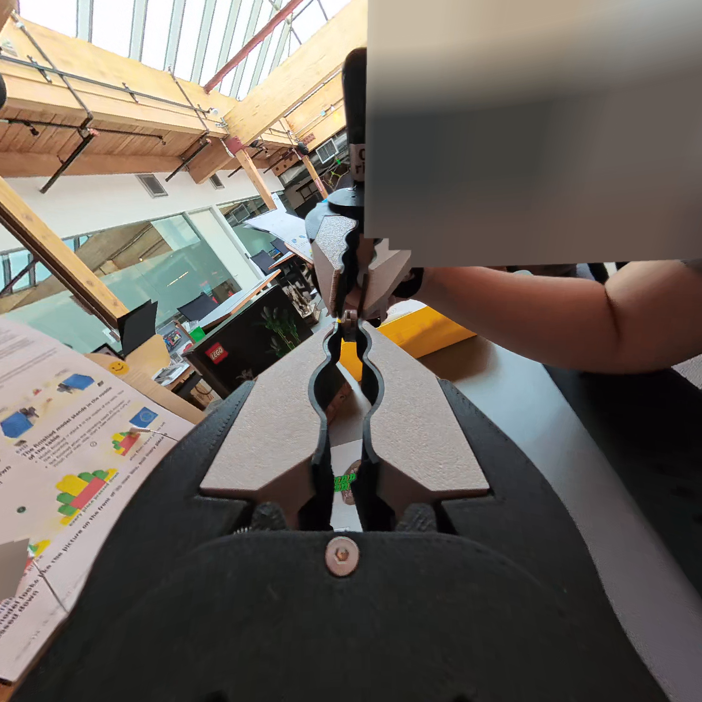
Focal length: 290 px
Comparing how far the grey table at [513, 425] and point [683, 559] are from the camera, the nearer is point [683, 559].
The depth offset of the yellow box at [418, 334] relative to the printed instruction sheet at [68, 456] is 20.0 cm.
Seen from the camera, the black Lego box at [243, 342] lies at a depth of 47.2 cm.
Point [80, 328] is at a depth of 362.2 cm.
Between point [8, 217] and point [663, 365], the one lying at greater depth is point [8, 217].
